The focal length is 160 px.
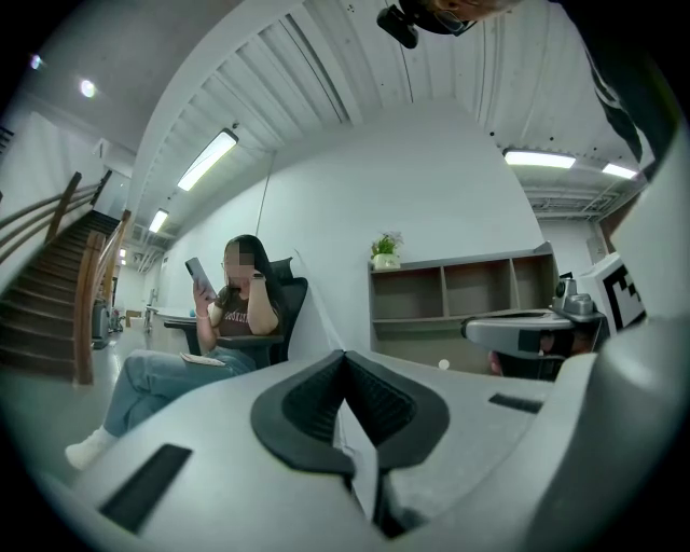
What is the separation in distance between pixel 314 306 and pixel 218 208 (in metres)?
2.18

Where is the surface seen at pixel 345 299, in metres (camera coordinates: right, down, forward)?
(0.007, 0.138, 0.896)

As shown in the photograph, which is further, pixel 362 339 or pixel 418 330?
pixel 362 339

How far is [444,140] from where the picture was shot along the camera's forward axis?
34.97 inches

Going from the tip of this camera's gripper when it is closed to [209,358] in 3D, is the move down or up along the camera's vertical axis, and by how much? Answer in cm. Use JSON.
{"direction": "down", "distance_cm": 27.2}

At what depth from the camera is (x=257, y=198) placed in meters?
1.51

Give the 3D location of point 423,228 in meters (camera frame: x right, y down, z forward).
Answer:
(0.430, -0.253, 0.821)

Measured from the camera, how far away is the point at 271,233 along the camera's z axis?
127.4cm

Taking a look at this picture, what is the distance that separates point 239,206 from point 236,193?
1.108 ft

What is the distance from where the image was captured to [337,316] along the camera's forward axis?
887 mm

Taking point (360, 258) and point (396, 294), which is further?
point (360, 258)

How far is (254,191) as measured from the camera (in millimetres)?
1579

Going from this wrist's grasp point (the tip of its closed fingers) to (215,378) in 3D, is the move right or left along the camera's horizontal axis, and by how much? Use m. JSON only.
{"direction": "left", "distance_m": 0.452}

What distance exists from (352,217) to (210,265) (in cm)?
172.7

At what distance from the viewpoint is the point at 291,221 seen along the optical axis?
1216mm

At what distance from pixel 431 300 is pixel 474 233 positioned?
1.411 ft

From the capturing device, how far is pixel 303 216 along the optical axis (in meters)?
1.18

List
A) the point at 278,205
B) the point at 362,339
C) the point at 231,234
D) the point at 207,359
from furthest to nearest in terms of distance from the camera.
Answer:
the point at 231,234, the point at 278,205, the point at 362,339, the point at 207,359

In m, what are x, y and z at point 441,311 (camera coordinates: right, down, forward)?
(0.454, 0.172, 0.686)

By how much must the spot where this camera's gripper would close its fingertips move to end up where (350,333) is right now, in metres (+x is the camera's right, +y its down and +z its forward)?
(0.027, 0.264, 0.727)

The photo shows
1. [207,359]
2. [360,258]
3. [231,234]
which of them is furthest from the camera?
[231,234]

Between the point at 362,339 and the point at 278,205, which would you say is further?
the point at 278,205

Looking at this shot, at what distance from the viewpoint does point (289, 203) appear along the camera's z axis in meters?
1.29

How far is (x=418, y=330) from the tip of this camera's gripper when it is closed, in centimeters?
72.1

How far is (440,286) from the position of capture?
2.140 feet

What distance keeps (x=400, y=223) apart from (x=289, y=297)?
29.37 inches

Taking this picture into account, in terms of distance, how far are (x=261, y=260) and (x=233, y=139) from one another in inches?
55.27
